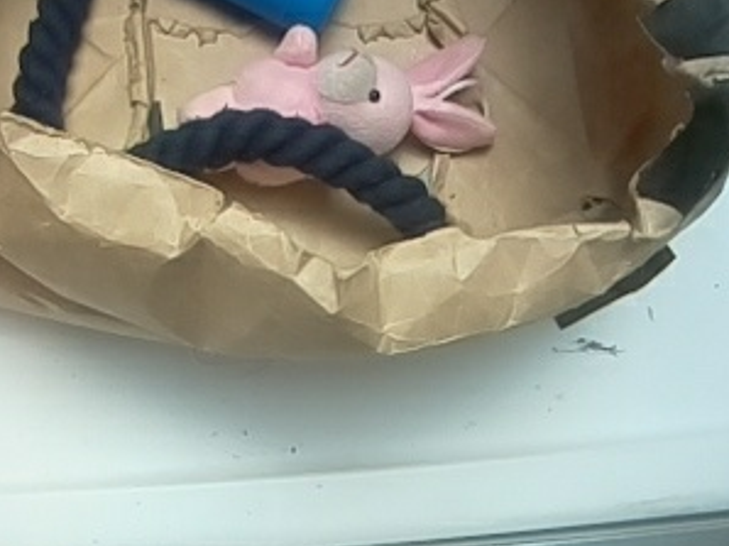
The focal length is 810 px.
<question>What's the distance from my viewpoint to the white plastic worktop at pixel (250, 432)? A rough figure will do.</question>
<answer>It's 28 cm away.</answer>
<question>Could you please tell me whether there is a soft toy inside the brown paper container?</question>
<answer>Yes, there is a soft toy lying inside it.</answer>
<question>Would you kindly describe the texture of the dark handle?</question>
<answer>It has a twisted, rope-like texture.</answer>
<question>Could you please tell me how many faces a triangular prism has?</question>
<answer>Five faces.</answer>
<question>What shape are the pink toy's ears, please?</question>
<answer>Long and pointed.</answer>
